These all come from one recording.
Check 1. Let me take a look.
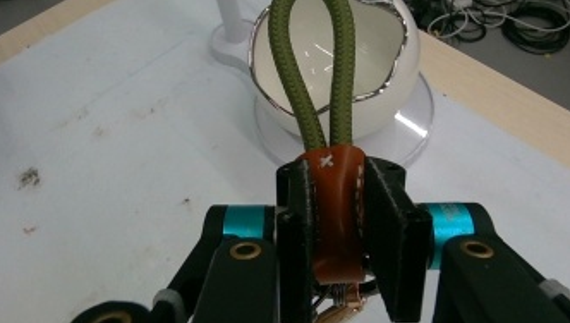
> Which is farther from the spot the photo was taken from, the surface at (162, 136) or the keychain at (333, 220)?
I'd go with the surface at (162, 136).
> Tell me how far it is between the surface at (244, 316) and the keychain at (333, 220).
That's roughly 43 millimeters.
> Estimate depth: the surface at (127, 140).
Maybe 366 millimeters.
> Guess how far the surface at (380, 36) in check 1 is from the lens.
About 291 millimeters from the camera.
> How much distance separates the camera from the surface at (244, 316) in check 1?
52 millimeters from the camera.
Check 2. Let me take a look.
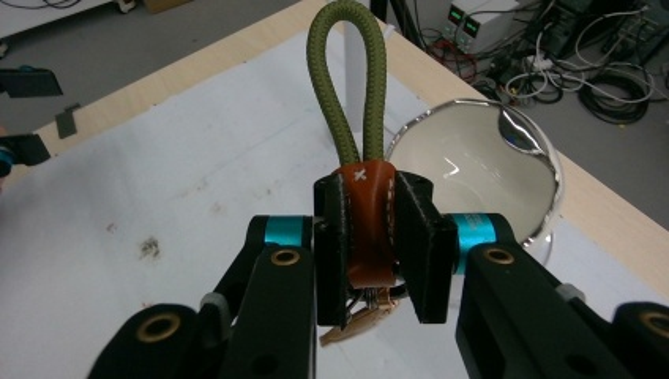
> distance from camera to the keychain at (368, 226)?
Estimated at 92 millimeters.
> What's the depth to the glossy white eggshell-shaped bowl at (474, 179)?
Maybe 308 millimeters.
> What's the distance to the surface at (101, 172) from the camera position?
Approximately 381 millimeters.
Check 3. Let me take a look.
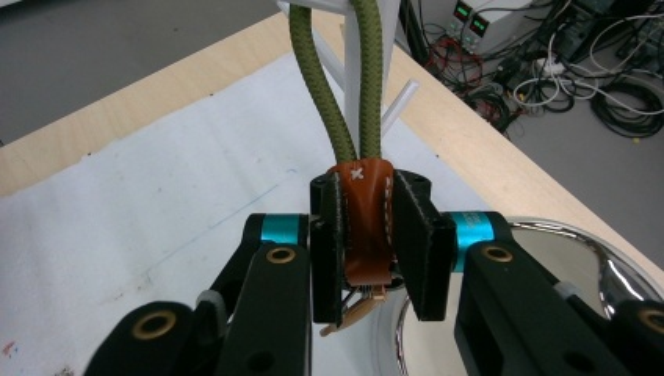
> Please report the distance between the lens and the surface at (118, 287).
Looks like 264 millimeters.
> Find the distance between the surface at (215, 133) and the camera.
The depth is 328 millimeters.
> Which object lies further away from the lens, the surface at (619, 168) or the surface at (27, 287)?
The surface at (619, 168) is further away.
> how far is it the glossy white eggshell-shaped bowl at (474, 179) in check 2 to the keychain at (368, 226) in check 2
Around 246 millimeters, point to point.
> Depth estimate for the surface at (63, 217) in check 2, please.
Its depth is about 356 millimeters.
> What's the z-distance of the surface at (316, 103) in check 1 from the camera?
Its depth is about 340 millimeters.
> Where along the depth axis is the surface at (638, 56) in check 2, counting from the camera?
The surface at (638, 56) in check 2 sits about 1241 millimeters away.
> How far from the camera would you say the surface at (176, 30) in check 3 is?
Around 1315 millimeters.
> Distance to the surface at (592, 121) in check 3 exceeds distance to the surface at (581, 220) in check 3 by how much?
Looks like 810 millimeters.
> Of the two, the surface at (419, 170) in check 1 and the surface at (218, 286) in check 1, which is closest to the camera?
The surface at (218, 286) in check 1 is in front.
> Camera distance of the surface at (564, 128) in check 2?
The surface at (564, 128) in check 2 sits about 1174 millimeters away.
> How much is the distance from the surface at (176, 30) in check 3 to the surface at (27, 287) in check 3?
~1307 millimeters
